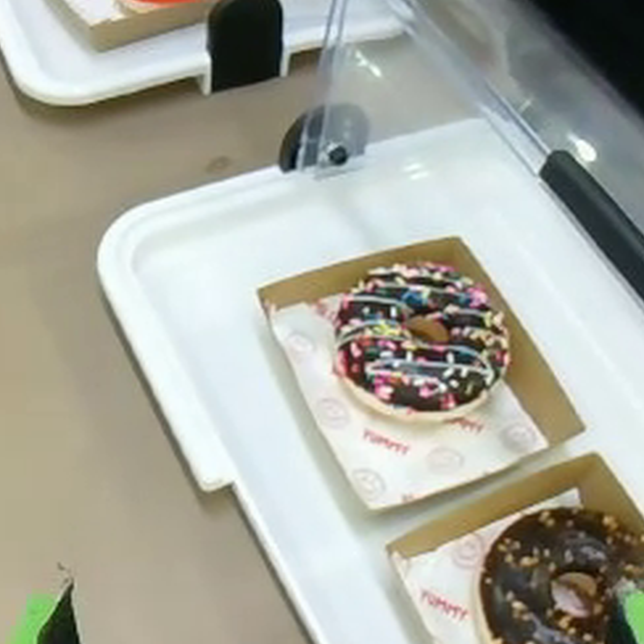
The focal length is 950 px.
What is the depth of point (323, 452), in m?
0.486
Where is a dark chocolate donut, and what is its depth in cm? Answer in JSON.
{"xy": [581, 552], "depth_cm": 44.1}
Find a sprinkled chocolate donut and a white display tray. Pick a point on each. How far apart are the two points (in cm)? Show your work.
Sprinkled chocolate donut: at (418, 328), depth ≈ 49.8 cm
White display tray: at (191, 257), depth ≈ 54.0 cm
Gap in the image plane ≈ 13.2 cm
Depth gap = 54.0 − 49.8 = 4.2 cm
Total distance = √(gap in the image plane² + depth gap²) = √(13.2² + 4.2²) = 13.9 cm
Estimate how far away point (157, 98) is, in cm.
63.2
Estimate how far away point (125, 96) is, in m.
0.631
